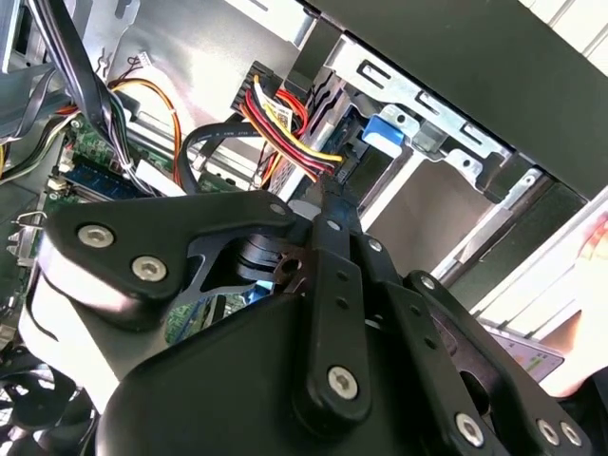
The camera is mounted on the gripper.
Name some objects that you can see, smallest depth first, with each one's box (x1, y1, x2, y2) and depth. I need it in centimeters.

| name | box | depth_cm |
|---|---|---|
| metal drive bracket | [326, 35, 511, 159] | 12.9 |
| blue plastic latch | [362, 115, 406, 159] | 14.8 |
| black cable | [28, 0, 111, 142] | 16.2 |
| multicolored wire bundle | [240, 76, 342, 186] | 16.3 |
| black cable | [177, 123, 260, 195] | 18.6 |
| black cable | [10, 68, 56, 141] | 20.8 |
| metal drive bracket | [83, 0, 141, 81] | 21.6 |
| black cable | [199, 112, 244, 183] | 25.4 |
| green circuit board | [66, 116, 238, 193] | 29.7 |
| black cooling fan | [0, 347, 96, 456] | 31.5 |

